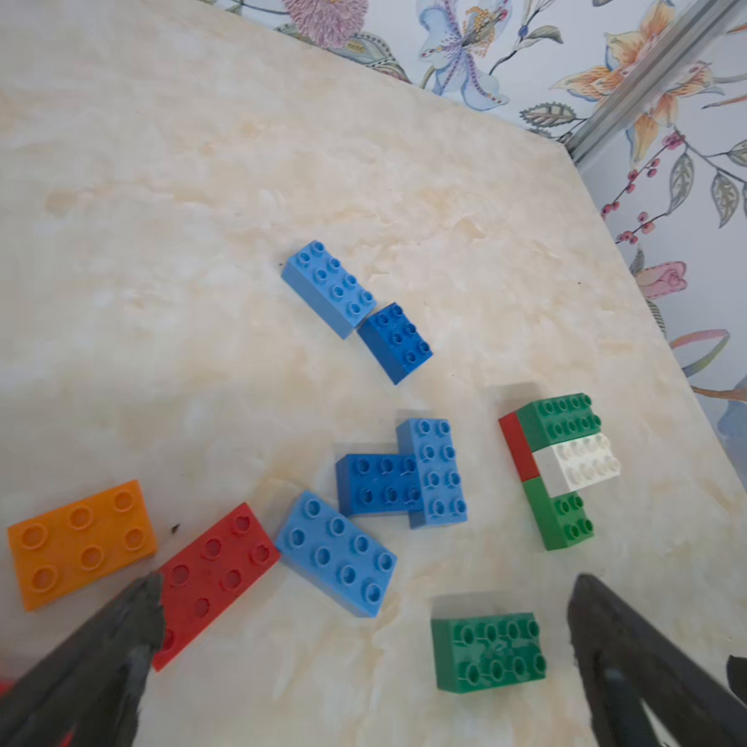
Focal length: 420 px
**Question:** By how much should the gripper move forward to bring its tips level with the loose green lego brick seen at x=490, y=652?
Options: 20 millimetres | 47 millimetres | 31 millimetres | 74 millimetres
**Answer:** 74 millimetres

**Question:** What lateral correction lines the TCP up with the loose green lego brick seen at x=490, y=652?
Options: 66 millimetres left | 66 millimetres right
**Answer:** 66 millimetres right

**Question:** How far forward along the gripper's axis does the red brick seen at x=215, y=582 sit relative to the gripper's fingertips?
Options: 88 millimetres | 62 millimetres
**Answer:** 62 millimetres

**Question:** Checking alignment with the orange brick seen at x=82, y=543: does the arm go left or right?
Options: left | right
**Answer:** left

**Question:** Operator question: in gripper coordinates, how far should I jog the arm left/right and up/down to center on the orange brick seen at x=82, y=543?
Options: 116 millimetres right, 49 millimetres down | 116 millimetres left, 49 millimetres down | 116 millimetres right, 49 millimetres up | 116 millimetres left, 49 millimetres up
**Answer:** 116 millimetres left, 49 millimetres down

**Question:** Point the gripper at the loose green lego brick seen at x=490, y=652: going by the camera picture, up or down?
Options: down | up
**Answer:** down

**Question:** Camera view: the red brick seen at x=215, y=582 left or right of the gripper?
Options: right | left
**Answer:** left

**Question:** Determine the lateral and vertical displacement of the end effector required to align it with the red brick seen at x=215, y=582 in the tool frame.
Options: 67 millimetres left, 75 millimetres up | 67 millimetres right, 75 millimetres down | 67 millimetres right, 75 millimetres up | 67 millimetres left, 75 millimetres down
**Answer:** 67 millimetres left, 75 millimetres down

